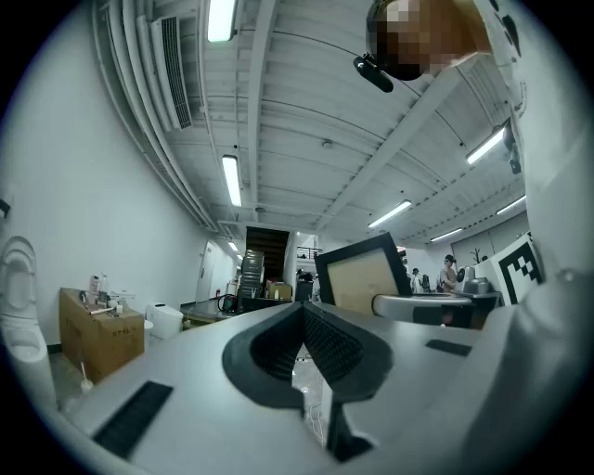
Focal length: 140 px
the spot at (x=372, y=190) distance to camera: 243.7 cm.
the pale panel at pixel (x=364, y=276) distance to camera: 16.6 cm.
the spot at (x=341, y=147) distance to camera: 167.6 cm.
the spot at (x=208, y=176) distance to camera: 219.9 cm.
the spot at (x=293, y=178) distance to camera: 230.9 cm.
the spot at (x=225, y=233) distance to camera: 409.4 cm.
